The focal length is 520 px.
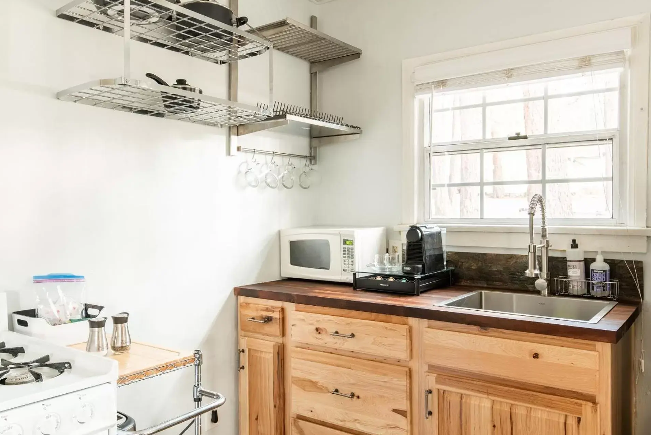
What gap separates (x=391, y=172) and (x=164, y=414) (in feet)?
5.50

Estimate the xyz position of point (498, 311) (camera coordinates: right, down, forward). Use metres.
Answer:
(0.76, 0.41, 2.30)

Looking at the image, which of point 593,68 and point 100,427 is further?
point 593,68

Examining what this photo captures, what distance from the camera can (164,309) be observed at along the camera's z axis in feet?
7.57

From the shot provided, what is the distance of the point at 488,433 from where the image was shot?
74.7 inches

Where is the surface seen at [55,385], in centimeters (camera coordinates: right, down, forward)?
(-67, 42, 128)

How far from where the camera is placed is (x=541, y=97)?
2.54 meters

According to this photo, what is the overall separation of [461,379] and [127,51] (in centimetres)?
169

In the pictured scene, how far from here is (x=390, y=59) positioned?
9.56 ft

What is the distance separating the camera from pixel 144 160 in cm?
221

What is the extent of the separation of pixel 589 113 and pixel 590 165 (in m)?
0.24

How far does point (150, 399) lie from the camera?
7.34 feet

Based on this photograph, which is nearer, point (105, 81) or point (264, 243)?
point (105, 81)

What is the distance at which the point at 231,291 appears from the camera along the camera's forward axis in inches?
103

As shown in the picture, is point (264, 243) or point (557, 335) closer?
point (557, 335)

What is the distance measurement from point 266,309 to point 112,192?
2.93ft

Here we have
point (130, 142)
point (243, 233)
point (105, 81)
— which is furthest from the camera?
point (243, 233)

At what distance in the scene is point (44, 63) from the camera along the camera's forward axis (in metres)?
1.87

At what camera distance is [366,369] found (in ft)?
7.14

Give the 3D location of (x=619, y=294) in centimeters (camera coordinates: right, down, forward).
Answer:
(127, 33, 227)

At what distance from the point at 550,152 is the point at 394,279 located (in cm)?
98

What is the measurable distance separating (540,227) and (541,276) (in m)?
0.27

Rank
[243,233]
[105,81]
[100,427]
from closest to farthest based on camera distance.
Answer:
[100,427] < [105,81] < [243,233]
